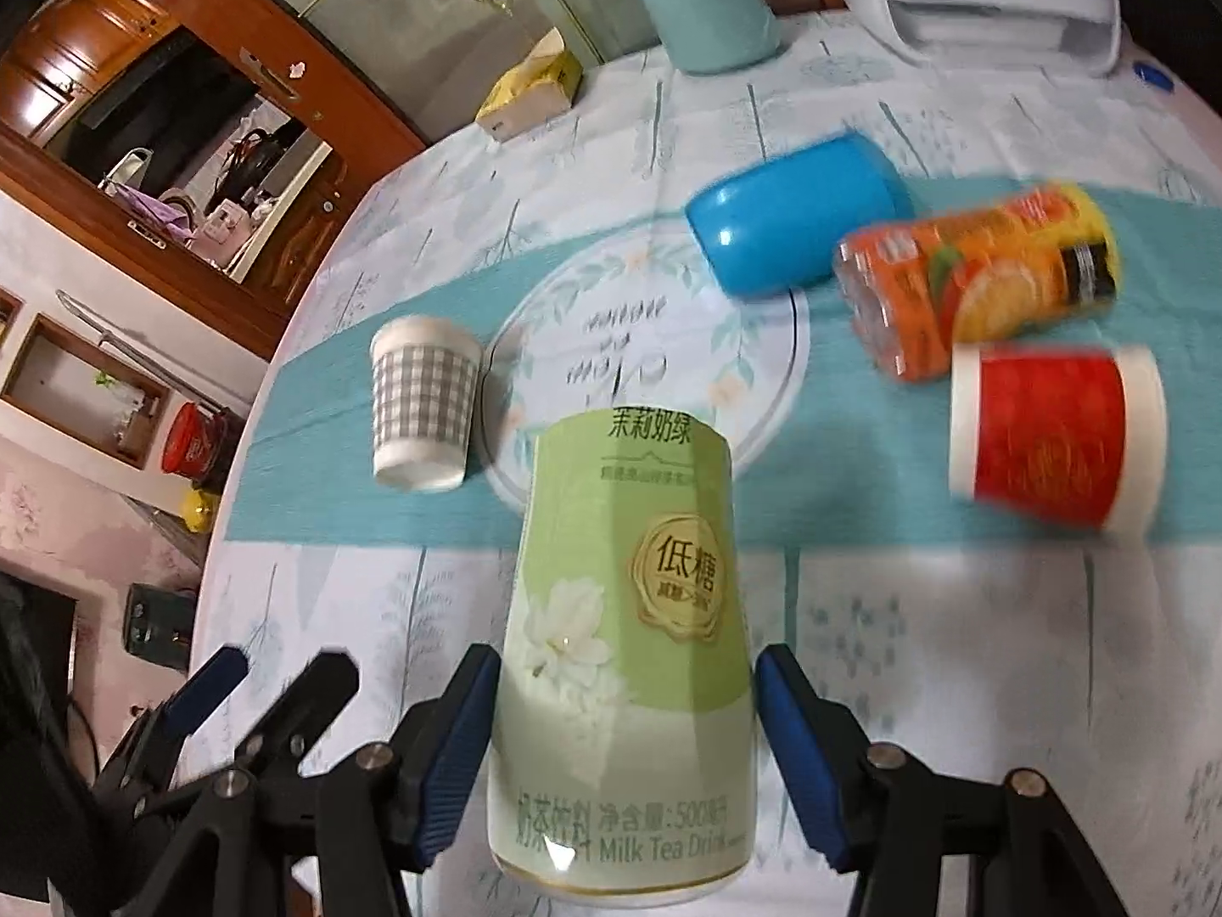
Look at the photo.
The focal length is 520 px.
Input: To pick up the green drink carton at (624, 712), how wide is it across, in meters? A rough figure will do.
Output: A gripper closing on the green drink carton at (624, 712) needs an opening of about 0.05 meters.
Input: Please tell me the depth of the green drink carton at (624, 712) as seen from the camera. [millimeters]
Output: The range from the camera to the green drink carton at (624, 712) is 93 millimeters.
